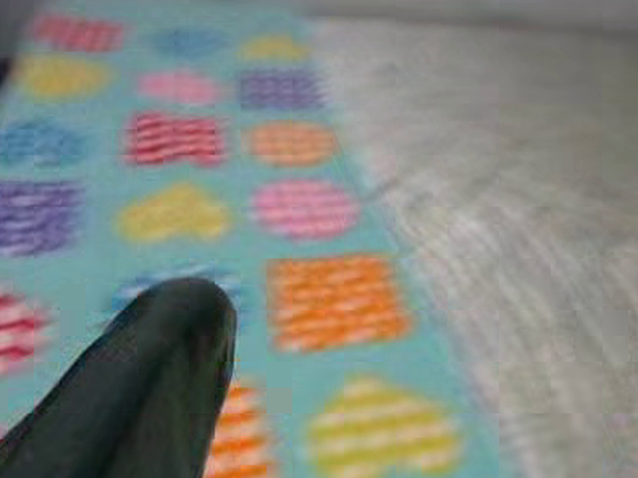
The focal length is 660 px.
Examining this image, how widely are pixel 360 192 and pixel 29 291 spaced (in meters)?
0.380

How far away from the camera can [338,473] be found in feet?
1.633

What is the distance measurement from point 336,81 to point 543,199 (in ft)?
1.335

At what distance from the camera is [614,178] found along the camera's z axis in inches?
35.57

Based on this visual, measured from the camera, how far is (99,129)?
89.0 centimetres

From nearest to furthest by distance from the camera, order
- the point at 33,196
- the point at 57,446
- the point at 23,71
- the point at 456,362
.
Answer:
1. the point at 57,446
2. the point at 456,362
3. the point at 33,196
4. the point at 23,71

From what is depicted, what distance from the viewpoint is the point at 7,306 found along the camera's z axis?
0.628 metres

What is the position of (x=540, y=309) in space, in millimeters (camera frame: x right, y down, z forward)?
(232, 73, 669)

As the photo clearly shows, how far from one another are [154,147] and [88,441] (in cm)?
83.6

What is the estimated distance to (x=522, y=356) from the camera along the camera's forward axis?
0.612 metres

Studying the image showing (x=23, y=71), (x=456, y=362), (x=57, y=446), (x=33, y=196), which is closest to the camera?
(x=57, y=446)

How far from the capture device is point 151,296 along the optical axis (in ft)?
0.309

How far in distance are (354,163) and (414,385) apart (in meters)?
0.385

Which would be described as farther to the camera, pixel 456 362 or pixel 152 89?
pixel 152 89

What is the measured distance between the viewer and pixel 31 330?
606mm

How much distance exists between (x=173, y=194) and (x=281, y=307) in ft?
0.740

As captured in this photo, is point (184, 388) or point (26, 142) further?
point (26, 142)

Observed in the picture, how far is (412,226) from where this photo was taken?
775mm

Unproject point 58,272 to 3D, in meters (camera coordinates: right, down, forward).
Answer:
(-0.248, 0.033, 0.672)

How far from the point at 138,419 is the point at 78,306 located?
0.601 m

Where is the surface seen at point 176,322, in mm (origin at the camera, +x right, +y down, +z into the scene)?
(-18, 11, 87)

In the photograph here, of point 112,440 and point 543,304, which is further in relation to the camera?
point 543,304

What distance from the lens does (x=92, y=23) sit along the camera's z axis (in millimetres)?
1157
